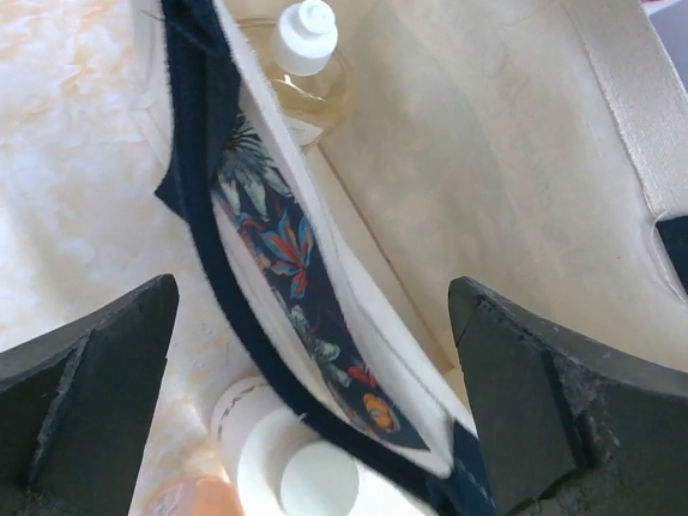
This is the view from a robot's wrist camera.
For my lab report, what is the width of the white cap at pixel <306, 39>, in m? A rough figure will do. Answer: roughly 0.03m
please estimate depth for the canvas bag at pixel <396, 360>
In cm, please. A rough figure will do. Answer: roughly 16cm
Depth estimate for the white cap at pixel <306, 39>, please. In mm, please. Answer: roughly 218mm
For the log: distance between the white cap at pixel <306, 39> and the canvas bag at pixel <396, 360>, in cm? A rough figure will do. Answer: roughly 15cm
